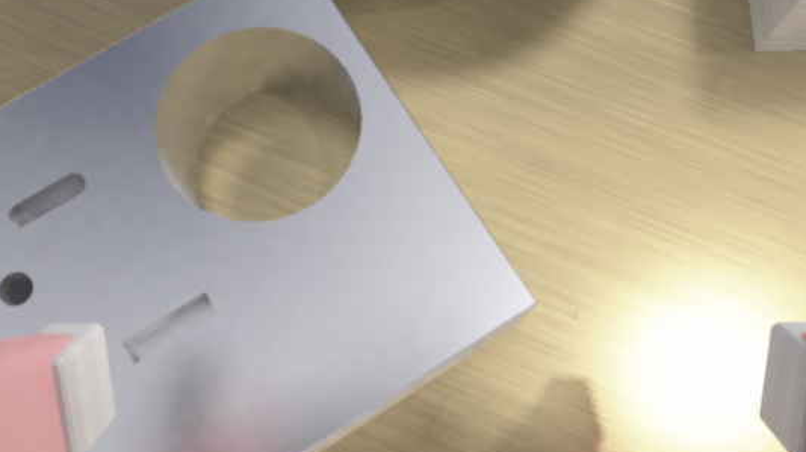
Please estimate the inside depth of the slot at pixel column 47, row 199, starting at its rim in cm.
1.0 centimetres.
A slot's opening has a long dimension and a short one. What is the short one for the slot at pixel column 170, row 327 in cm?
0.5 centimetres.
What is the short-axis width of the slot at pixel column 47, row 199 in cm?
0.5 centimetres.
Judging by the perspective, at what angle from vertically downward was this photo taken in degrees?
15°.
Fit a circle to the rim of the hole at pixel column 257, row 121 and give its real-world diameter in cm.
4.6 centimetres.
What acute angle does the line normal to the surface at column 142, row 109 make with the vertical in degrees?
0°.
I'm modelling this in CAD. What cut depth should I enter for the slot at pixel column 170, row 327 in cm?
0.5 centimetres.
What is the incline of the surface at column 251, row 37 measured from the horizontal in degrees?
90°.
